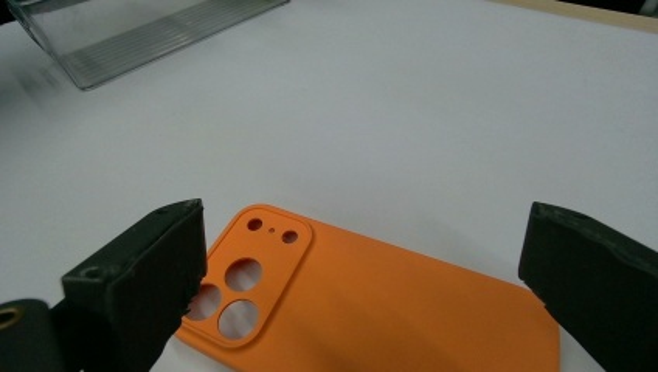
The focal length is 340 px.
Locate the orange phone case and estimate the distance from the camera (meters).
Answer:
(373, 310), 0.135 meters

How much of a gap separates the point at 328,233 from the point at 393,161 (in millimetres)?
72

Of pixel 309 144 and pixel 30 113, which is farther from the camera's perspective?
pixel 30 113

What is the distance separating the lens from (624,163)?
0.191m

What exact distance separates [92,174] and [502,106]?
28.6cm

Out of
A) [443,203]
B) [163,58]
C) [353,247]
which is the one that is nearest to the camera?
[353,247]

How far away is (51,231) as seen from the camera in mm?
196

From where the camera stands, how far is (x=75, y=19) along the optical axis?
288 millimetres

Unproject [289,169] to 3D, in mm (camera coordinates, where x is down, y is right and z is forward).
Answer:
(-10, -25, 212)

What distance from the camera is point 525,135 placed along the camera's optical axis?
214mm

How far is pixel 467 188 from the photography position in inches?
7.46

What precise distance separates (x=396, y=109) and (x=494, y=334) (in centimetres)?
16.3

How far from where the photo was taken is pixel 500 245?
6.43 inches

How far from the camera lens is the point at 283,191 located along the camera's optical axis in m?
0.201

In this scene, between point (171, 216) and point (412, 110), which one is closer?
point (171, 216)

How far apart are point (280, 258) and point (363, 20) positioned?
29.2 centimetres

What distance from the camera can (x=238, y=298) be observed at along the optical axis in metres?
0.143

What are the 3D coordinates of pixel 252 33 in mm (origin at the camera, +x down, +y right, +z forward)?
(-161, -81, 355)
